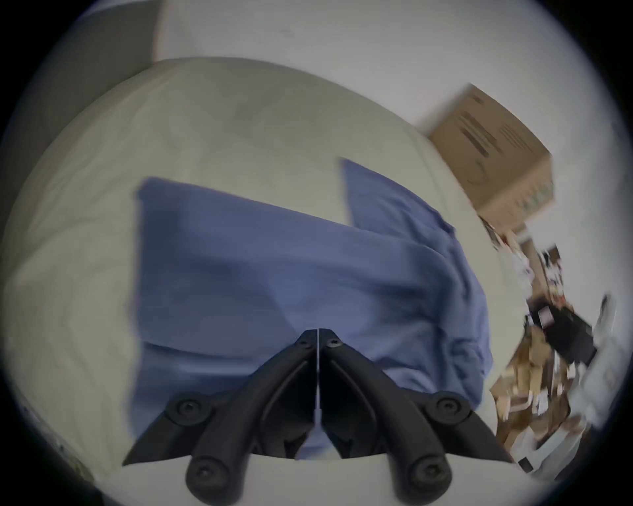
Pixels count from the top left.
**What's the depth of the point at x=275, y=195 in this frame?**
Its depth is about 0.200 meters.

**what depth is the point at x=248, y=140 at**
0.221 meters from the camera.

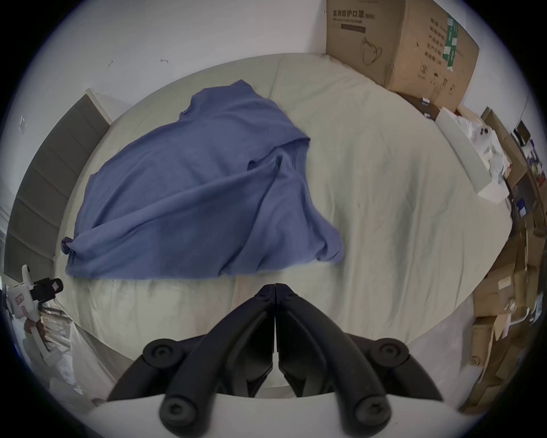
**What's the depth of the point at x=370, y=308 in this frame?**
Its depth is about 0.134 meters.

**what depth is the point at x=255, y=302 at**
0.083 meters from the camera.

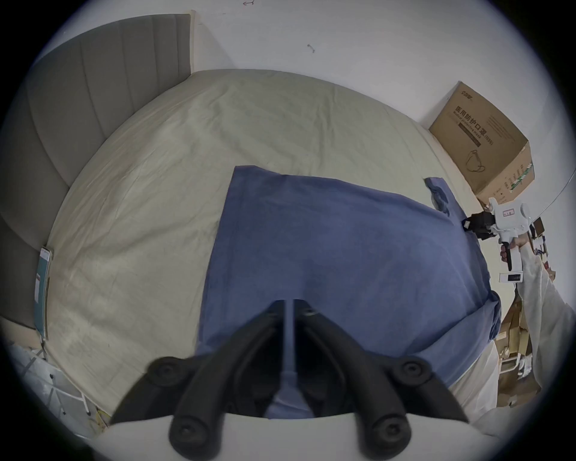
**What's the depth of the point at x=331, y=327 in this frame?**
Its depth is about 0.066 meters.

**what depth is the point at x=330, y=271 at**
0.165 meters from the camera.

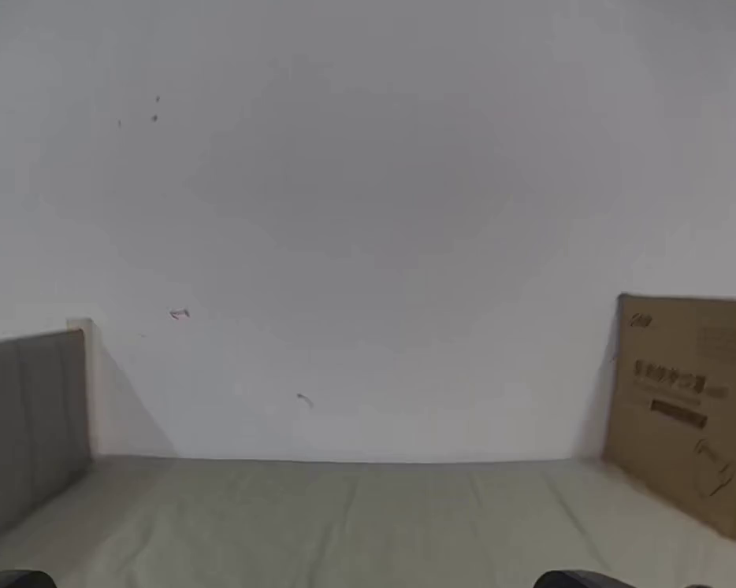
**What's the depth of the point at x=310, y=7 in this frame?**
Its depth is about 1.147 meters.

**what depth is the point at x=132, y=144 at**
1.082 meters from the camera.

